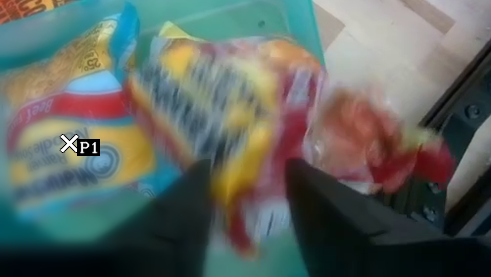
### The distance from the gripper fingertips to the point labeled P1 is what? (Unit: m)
0.132 m.

